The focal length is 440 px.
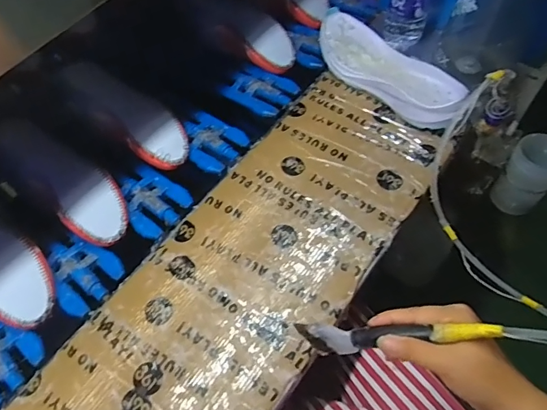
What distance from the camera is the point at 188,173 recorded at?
3.113 feet

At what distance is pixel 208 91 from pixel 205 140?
18.0 centimetres

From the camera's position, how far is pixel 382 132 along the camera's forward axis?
26.57 inches

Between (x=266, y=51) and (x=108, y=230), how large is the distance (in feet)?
1.44

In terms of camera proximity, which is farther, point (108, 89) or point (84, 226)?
point (108, 89)

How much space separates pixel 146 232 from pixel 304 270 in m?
0.24

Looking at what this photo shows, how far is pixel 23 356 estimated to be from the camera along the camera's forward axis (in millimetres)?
565

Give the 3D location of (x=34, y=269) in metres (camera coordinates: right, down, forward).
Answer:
(-0.323, 0.087, 0.580)

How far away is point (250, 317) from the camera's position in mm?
538

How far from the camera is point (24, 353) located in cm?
56.5

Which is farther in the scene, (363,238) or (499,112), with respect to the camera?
(499,112)

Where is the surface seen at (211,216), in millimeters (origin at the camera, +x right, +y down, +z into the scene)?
(-86, 15, 607)

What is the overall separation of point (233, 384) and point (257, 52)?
21.47 inches

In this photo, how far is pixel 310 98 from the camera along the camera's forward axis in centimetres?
70.7

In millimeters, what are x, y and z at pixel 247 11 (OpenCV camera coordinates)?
(-48, -365, 801)

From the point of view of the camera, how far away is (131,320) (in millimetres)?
538

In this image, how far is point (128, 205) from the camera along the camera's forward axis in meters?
0.67

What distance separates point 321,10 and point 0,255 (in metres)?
0.70

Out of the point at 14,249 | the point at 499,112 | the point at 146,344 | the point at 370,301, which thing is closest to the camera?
the point at 146,344

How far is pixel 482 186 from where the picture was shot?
30.84 inches

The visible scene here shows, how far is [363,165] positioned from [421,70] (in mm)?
190

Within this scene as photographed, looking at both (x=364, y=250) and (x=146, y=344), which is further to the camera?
(x=364, y=250)

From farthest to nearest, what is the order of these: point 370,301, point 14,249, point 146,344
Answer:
point 370,301 → point 14,249 → point 146,344
